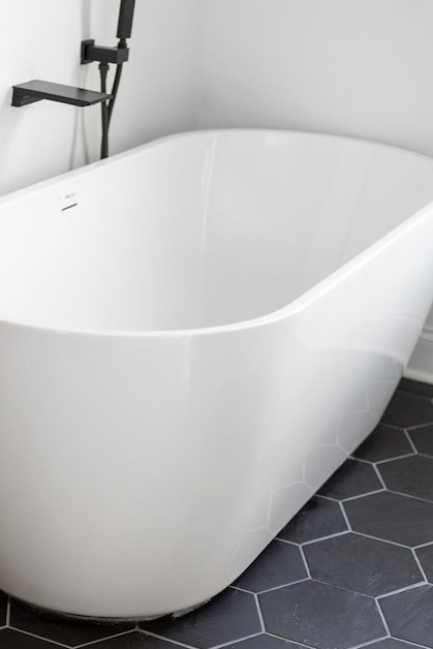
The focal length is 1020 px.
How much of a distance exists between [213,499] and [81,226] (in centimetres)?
95

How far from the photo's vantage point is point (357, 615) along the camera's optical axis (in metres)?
2.10

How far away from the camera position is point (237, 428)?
6.04ft

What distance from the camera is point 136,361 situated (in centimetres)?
168

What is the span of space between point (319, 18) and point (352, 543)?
162 centimetres

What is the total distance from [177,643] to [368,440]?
1032 mm

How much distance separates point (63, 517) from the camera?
1823 millimetres

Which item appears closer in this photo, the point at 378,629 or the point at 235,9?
the point at 378,629

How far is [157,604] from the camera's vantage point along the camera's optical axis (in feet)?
6.47

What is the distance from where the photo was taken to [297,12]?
3149mm

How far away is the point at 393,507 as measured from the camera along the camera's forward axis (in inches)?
98.7

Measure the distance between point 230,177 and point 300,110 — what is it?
34cm

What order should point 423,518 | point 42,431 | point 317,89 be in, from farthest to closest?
point 317,89, point 423,518, point 42,431

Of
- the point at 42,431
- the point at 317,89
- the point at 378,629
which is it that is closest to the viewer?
the point at 42,431

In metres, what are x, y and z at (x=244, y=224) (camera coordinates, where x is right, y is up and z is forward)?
(0.08, 0.30, 3.11)

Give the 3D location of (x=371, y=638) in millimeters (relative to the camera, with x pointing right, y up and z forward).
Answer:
(314, -634, 2042)

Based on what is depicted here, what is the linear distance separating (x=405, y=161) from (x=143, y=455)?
157 cm

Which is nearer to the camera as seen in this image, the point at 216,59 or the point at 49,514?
the point at 49,514

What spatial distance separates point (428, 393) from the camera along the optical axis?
3.15 meters

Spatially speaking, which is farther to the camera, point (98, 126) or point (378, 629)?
point (98, 126)

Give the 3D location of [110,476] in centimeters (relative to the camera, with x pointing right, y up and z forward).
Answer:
(-19, -27, 178)

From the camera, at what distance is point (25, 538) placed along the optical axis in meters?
1.87

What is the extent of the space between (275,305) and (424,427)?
56 centimetres
